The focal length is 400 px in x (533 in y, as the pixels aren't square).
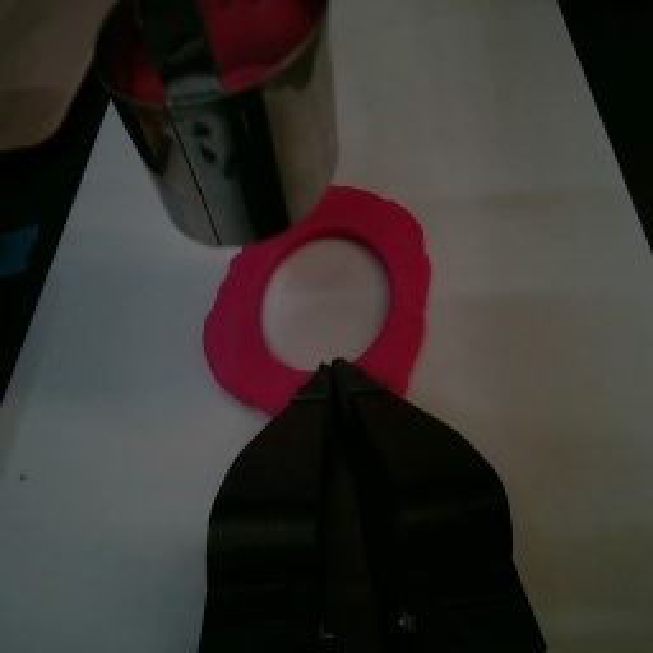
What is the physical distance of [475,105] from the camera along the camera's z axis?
0.642 ft

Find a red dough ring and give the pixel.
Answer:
(235, 302)

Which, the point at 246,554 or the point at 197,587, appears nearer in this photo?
the point at 246,554

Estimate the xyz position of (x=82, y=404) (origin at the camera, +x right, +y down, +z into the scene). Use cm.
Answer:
(-10.2, 2.4, 16.5)

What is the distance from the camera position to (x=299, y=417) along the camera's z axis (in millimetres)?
108

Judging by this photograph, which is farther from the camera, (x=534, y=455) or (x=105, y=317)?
(x=105, y=317)

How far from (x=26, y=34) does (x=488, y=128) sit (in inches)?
12.64

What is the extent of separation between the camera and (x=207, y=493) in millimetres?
143

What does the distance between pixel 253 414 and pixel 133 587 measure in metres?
0.059

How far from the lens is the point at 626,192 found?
16.5 centimetres

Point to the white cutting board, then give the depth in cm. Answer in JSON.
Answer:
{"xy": [511, 307], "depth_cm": 15.4}

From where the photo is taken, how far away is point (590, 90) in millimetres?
189

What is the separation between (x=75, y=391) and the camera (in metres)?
0.167

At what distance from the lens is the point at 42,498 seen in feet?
0.497

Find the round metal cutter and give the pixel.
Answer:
(228, 128)

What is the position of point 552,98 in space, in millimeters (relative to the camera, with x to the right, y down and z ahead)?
(109, -83, 191)

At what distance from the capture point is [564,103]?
188 millimetres

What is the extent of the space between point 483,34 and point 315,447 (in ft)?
0.677

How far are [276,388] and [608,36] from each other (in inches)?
8.35
